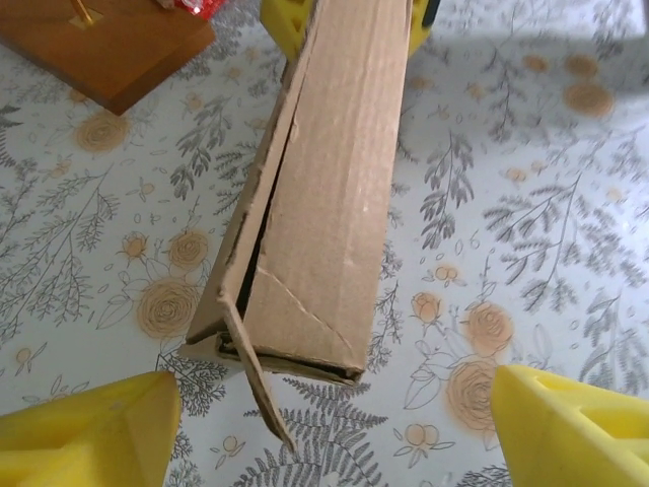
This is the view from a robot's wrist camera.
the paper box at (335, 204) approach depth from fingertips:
0.039 m
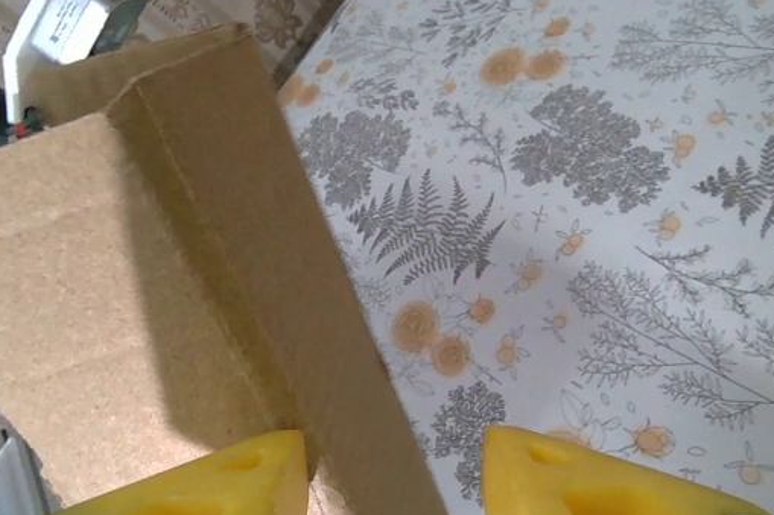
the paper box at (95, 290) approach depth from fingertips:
0.014 m
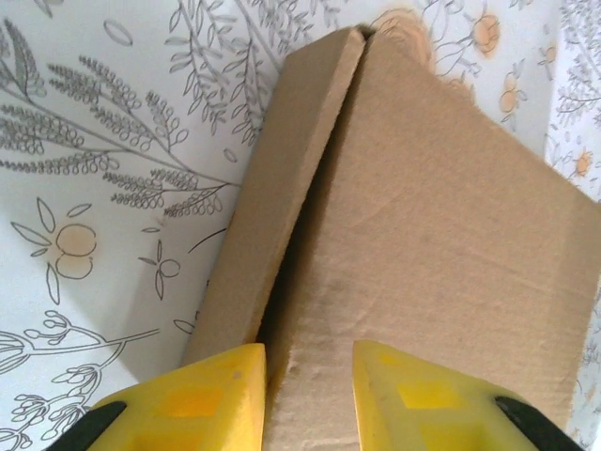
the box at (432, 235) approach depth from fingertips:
0.035 m
